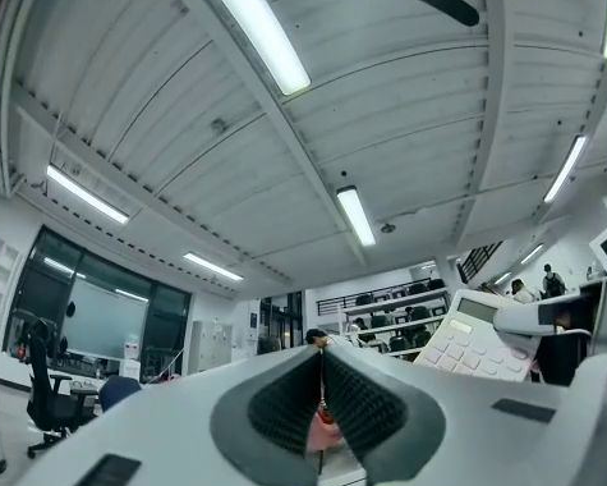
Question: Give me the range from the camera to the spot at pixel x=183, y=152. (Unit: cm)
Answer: Its depth is about 174.2 cm.

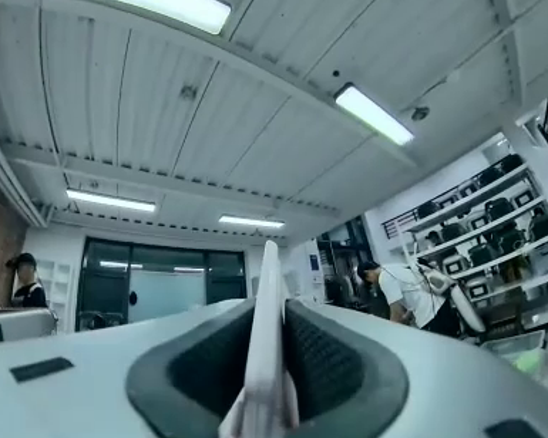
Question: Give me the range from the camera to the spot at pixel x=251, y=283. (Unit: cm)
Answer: Its depth is about 496.7 cm.

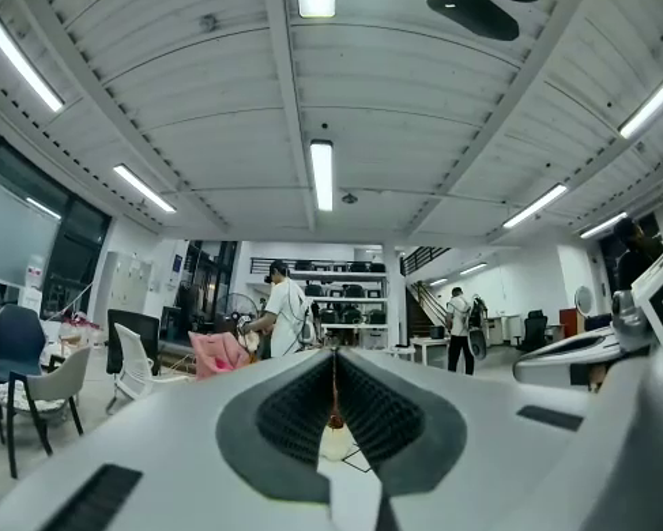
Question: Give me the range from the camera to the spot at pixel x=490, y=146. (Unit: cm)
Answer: Its depth is about 158.7 cm.

